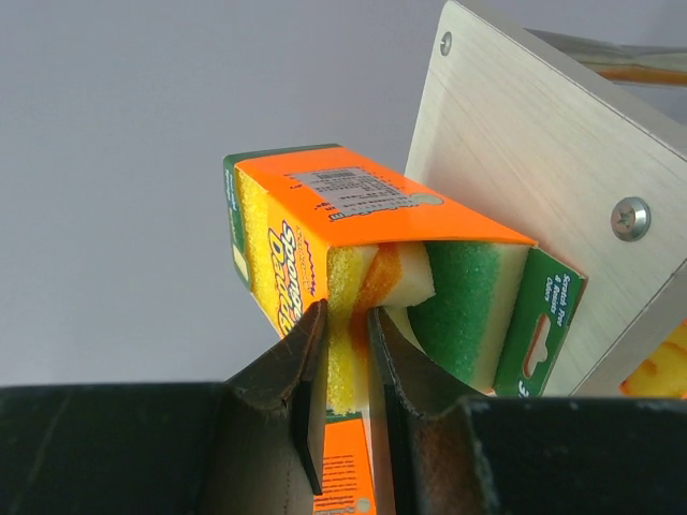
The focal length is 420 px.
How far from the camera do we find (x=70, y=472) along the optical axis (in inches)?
1.18

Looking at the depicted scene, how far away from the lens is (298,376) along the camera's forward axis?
8.3 cm

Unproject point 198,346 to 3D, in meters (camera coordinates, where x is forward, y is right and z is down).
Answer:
(0.635, -0.232, 0.123)

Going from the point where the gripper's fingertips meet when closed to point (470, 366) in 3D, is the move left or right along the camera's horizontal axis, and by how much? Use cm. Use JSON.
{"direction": "right", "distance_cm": 4.6}

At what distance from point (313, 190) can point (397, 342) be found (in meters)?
0.082

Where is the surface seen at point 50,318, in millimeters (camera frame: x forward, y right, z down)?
(557, -402, 72)

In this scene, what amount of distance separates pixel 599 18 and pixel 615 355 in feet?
1.240

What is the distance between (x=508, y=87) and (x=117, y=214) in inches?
17.18

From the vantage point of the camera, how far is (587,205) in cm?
12.4

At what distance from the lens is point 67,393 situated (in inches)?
1.33

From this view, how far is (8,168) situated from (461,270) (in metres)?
0.468

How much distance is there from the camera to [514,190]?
15.7 cm

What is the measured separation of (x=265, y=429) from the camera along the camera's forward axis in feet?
0.149

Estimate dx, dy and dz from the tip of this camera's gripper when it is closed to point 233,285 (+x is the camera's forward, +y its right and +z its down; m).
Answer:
(0.406, -0.155, 0.011)

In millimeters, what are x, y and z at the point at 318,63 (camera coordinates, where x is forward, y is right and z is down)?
(373, -30, -178)

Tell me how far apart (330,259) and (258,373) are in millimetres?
48

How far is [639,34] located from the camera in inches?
14.88

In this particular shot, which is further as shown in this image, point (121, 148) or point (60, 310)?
point (60, 310)

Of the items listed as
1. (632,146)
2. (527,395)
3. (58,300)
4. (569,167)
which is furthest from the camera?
(58,300)

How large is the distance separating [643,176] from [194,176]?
0.413 metres

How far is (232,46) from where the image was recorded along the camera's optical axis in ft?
1.168

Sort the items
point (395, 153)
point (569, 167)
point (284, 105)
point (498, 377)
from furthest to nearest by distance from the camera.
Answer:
point (395, 153)
point (284, 105)
point (498, 377)
point (569, 167)

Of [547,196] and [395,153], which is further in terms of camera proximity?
[395,153]

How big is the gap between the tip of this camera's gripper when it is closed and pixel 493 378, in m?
0.065

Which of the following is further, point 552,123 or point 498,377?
point 498,377

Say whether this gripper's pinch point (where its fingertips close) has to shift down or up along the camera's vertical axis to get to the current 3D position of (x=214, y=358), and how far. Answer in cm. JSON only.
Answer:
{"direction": "down", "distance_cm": 13.1}

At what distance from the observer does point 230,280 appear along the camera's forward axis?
0.547 meters
